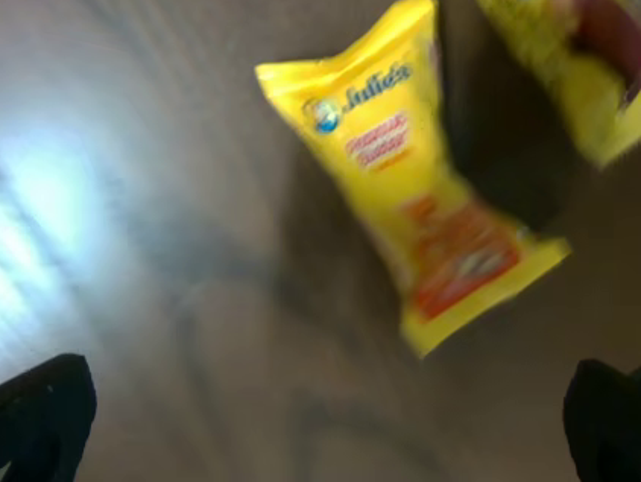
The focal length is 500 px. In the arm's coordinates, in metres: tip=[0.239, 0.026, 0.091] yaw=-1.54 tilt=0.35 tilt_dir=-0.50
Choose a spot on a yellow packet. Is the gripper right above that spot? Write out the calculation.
Yellow packet: at (357, 101)
Spot straight below the gripper: (275, 254)
Offset right in the image ≈ 0.025 m
Offset up in the image ≈ 0.057 m
Image right, in the arm's axes = (cos(yaw), sin(yaw)) = (cos(-1.54), sin(-1.54)) = (0.031, -1.000)
Image up, in the arm's axes = (-sin(yaw), cos(yaw)) = (1.000, 0.031)
Move = offset right × image right + offset up × image up = 0.025 × (0.031, -1.000) + 0.057 × (1.000, 0.031) = (0.058, -0.023) m
Goal = tip + move = (0.239, 0.026) + (0.058, -0.023) = (0.297, 0.003) m
Distance to move = √(0.058² + (-0.023)²) = 0.062 m
Lined up (within 0.02 m)? 0.062 ≥ 0.02, so no
